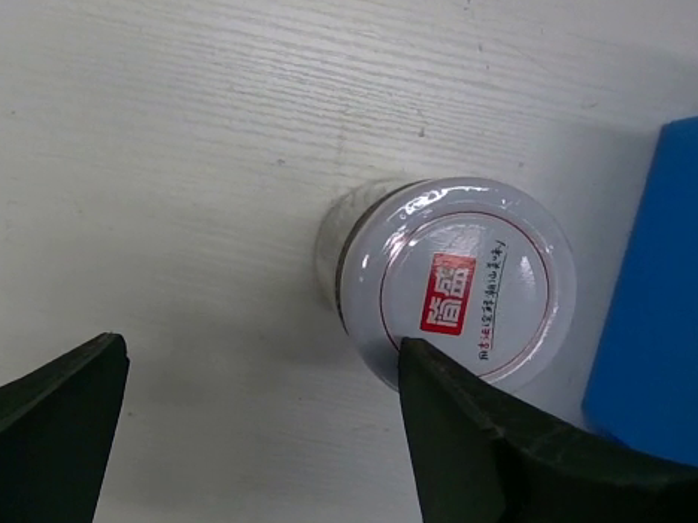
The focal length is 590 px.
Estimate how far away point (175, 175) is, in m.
0.238
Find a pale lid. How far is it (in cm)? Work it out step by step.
Pixel: (458, 264)
Edge pixels: (340, 280), (575, 286)
Size in the image = √((575 − 340)² + (286 − 280)²) = 235 px
Real size ≈ 6.1 cm
Depth = focal length × real size / size in the image = 590 × 6.1 / 235 = 15.3 cm
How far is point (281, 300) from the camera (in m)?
0.247
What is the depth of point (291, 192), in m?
0.240
